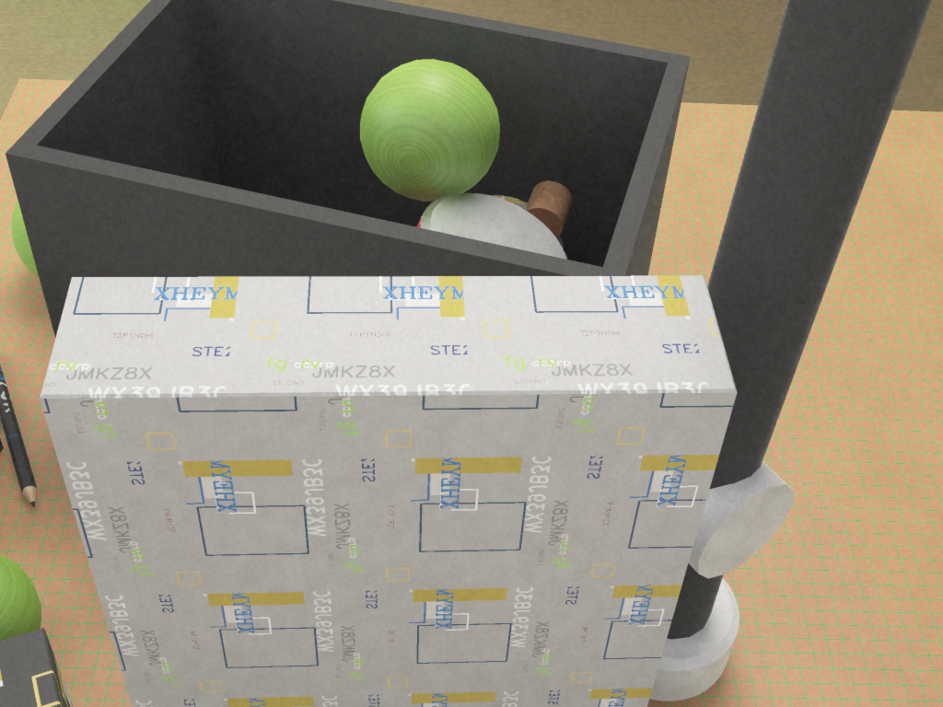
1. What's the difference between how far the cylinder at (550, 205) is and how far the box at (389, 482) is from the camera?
The range offset of the cylinder at (550, 205) beyond the box at (389, 482) is 12.3 inches.
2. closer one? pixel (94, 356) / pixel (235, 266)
From the camera's viewpoint, the closer of pixel (94, 356) and pixel (235, 266) is pixel (94, 356).
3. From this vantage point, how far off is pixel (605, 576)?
Pixel (605, 576) has a depth from the camera of 17.0 inches.
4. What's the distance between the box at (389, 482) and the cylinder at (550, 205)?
From the box at (389, 482) to the cylinder at (550, 205) it is 13.6 inches.
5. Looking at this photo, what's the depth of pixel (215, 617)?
Relative to the camera, pixel (215, 617) sits at a depth of 17.2 inches.
